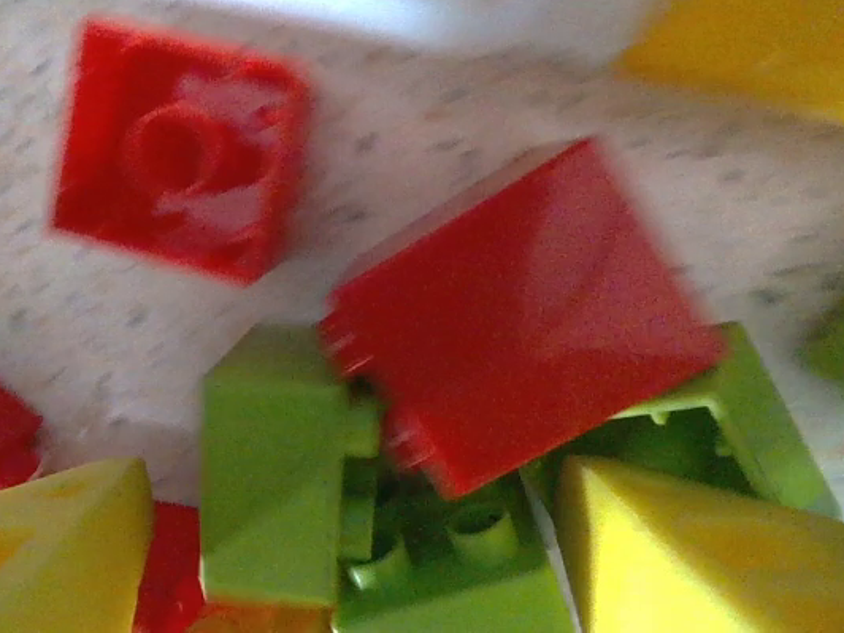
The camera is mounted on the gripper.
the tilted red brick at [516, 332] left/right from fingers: Right: 2.0 cm.
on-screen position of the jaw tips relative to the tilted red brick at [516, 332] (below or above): Below.
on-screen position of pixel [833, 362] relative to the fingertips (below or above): Above.
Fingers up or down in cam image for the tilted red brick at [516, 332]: Up.
